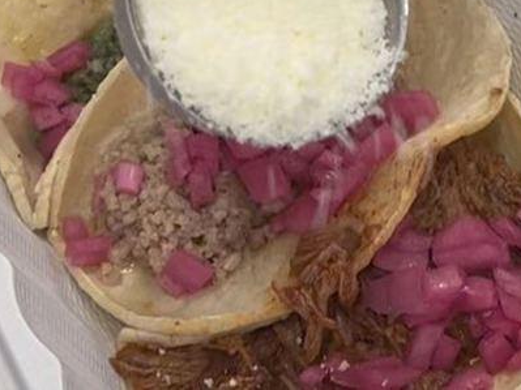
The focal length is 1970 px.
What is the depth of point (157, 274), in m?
0.396
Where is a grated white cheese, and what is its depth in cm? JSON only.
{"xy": [263, 24], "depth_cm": 37.9}
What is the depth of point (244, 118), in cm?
37.4
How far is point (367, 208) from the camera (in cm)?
39.7
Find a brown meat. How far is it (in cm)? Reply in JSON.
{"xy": [173, 211], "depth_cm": 39.6}
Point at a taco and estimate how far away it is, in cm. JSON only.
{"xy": [440, 285], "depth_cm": 38.9}
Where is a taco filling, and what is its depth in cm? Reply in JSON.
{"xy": [222, 193], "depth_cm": 39.9}
